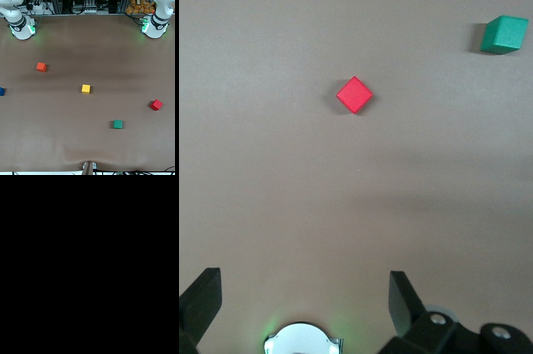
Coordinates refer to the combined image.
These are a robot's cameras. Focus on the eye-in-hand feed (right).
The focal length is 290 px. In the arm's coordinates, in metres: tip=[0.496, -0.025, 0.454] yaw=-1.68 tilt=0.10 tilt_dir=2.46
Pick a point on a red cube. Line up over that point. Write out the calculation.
Red cube: at (354, 95)
Spot straight below the gripper: (330, 172)
Offset right in the picture ≈ 0.049 m
Offset up in the picture ≈ 0.154 m
Picture right, in the arm's axes = (cos(yaw), sin(yaw)) = (cos(-1.68), sin(-1.68)) = (-0.109, -0.994)
Picture up, in the arm's axes = (-sin(yaw), cos(yaw)) = (0.994, -0.109)
Move = offset right × picture right + offset up × picture up = 0.049 × (-0.109, -0.994) + 0.154 × (0.994, -0.109) = (0.148, -0.065) m
Goal = tip + move = (0.496, -0.025) + (0.148, -0.065) = (0.644, -0.090) m
Length of the move = √(0.148² + (-0.065)²) = 0.162 m
Lined up before moving (within 0.02 m)? 0.162 ≥ 0.02, so no
